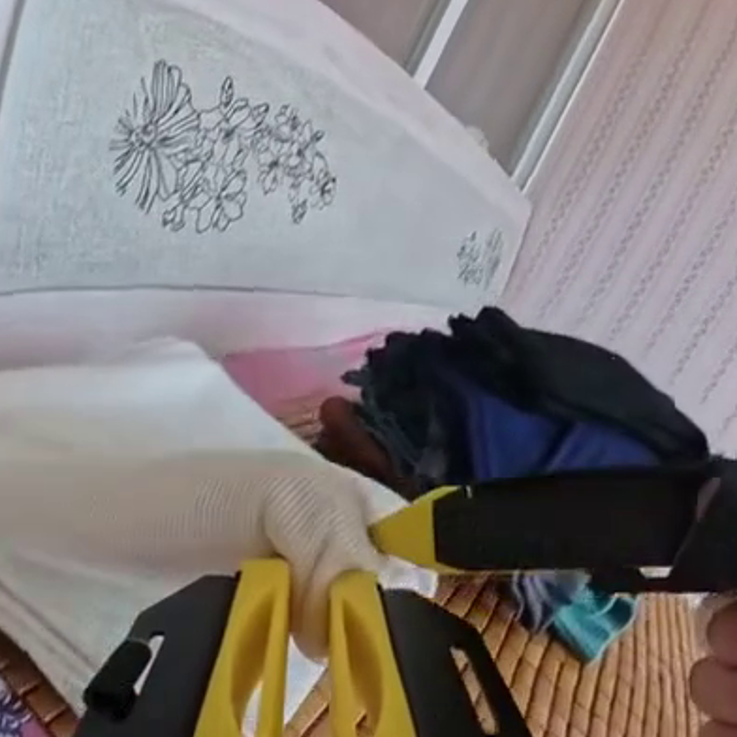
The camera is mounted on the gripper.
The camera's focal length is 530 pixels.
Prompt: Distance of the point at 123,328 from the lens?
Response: 67.5 centimeters

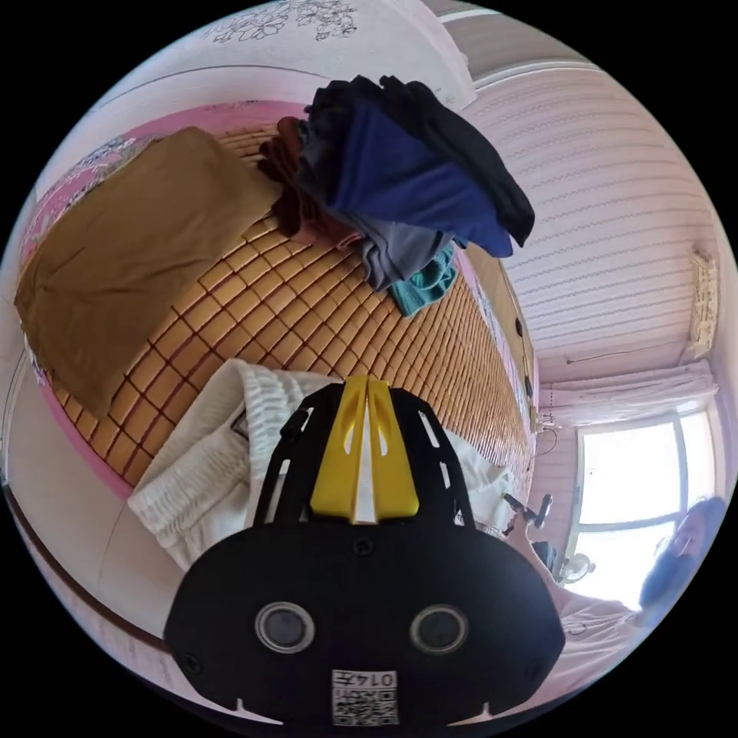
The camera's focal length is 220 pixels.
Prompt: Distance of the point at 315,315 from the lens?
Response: 29.2 centimeters

